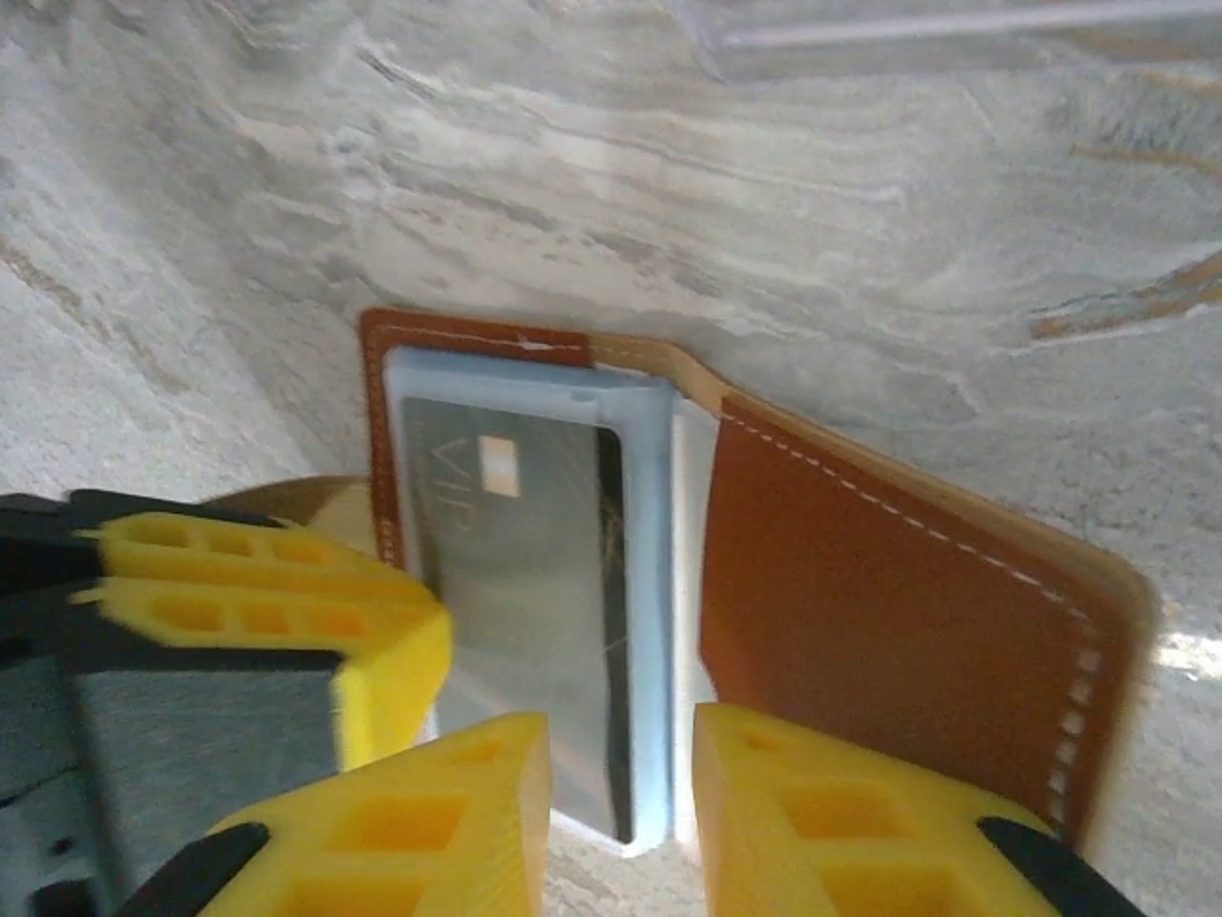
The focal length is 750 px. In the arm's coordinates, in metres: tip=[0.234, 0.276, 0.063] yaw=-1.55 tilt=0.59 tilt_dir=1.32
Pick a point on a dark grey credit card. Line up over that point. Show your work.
Dark grey credit card: pixel (516, 495)
Going straight down, the gripper lands at: (723, 636)
Error right in the picture ≈ -0.043 m
Error up in the picture ≈ 0.016 m
Picture right, in the arm's axes = (cos(yaw), sin(yaw)) = (cos(-1.55), sin(-1.55)) = (0.021, -1.000)
Picture up, in the arm's axes = (-sin(yaw), cos(yaw)) = (1.000, 0.021)
Move = error right · picture right + error up · picture up = -0.043 · (0.021, -1.000) + 0.016 · (1.000, 0.021) = (0.015, 0.043) m
Goal = tip + move = (0.234, 0.276) + (0.015, 0.043) = (0.249, 0.319) m
Length of the move = √(0.015² + 0.043²) = 0.046 m
Lined up already (within 0.02 m)? 0.046 ≥ 0.02, so no
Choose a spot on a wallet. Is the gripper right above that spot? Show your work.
Wallet: pixel (892, 612)
Going straight down, the gripper lands at: (723, 636)
Error right in the picture ≈ 0.027 m
Error up in the picture ≈ 0.018 m
Picture right, in the arm's axes = (cos(yaw), sin(yaw)) = (cos(-1.55), sin(-1.55)) = (0.021, -1.000)
Picture up, in the arm's axes = (-sin(yaw), cos(yaw)) = (1.000, 0.021)
Move = error right · picture right + error up · picture up = 0.027 · (0.021, -1.000) + 0.018 · (1.000, 0.021) = (0.019, -0.027) m
Goal = tip + move = (0.234, 0.276) + (0.019, -0.027) = (0.253, 0.249) m
Length of the move = √(0.019² + (-0.027)²) = 0.033 m
Lined up (within 0.02 m)? 0.033 ≥ 0.02, so no
